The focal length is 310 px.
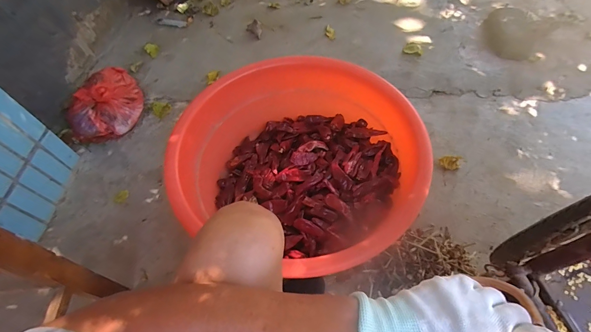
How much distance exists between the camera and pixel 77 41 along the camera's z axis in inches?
39.81

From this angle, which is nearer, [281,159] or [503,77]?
[281,159]

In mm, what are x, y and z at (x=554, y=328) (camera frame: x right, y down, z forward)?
(272, 170, 320)

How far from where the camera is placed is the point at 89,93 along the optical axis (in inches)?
35.89

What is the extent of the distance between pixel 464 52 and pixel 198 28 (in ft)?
3.260

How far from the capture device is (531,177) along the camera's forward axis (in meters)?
0.858

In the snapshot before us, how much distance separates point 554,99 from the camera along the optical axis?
99.2 centimetres

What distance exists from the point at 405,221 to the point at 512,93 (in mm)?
753

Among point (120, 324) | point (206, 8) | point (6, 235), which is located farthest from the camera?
point (206, 8)

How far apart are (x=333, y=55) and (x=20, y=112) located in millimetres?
915

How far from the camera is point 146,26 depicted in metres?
1.220

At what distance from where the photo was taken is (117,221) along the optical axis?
2.778 feet

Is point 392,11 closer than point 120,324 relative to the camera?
No

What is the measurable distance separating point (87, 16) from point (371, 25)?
1.020 m

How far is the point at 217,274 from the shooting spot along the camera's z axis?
310mm

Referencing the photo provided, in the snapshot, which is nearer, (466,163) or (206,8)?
(466,163)

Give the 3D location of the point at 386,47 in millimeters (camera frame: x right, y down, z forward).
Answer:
(320, -418, 1077)

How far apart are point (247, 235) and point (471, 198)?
0.750m

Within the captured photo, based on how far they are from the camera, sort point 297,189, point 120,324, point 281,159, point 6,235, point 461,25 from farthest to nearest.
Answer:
point 461,25 → point 281,159 → point 297,189 → point 6,235 → point 120,324

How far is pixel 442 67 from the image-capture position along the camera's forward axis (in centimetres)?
103.7

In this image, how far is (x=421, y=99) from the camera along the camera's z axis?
1.018m

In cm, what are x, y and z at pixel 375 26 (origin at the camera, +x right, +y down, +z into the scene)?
(29.9, -52.2, 114.1)

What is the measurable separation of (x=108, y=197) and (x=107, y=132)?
8.49 inches
